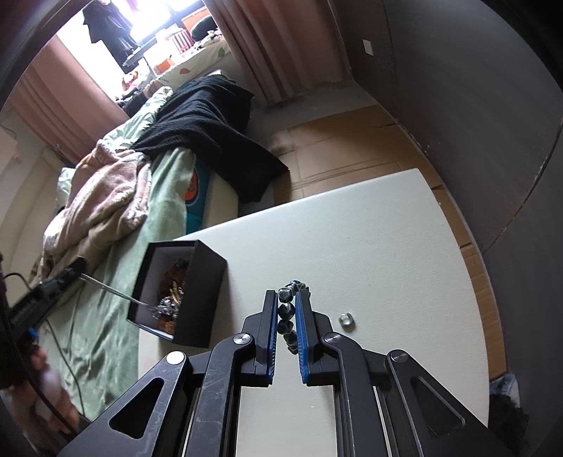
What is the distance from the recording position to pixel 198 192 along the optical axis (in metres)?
0.600

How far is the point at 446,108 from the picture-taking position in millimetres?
439

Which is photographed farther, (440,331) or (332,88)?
(332,88)

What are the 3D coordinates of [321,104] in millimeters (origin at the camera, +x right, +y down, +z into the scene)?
(226, -862, 1153)

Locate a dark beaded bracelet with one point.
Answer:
(289, 309)

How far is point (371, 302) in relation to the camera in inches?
7.25

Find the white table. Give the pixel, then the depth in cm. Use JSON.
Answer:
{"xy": [369, 246], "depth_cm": 20.9}

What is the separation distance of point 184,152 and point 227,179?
22.3cm

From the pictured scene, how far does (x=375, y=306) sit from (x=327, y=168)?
0.797 m

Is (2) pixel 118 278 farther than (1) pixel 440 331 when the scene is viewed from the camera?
Yes

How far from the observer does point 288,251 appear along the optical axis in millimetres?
243

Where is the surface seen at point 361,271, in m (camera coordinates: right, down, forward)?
(0.074, 0.029, 0.201)

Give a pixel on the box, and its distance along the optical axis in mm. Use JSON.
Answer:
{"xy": [208, 291], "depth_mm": 231}

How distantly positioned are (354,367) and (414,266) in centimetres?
15.8

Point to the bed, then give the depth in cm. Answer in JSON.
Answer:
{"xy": [105, 316], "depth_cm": 31.8}

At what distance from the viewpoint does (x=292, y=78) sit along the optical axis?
113.4 centimetres

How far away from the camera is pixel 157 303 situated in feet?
0.850

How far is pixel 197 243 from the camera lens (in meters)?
0.218

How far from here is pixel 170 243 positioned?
0.809 ft

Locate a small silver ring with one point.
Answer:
(346, 319)

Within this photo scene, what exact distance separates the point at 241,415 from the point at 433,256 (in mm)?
253

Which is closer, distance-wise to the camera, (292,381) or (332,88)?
(292,381)
